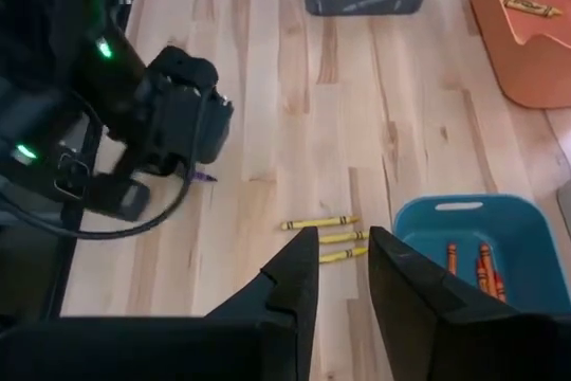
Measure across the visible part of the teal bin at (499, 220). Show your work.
Physical span ~ 14.1 cm
Edge pixels: (417, 199), (563, 276)
Apparent span = sqrt((563 - 417)**2 + (276 - 199)**2) = 165 px
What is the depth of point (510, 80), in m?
0.440
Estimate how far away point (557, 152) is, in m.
0.432
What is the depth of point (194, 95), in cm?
29.6
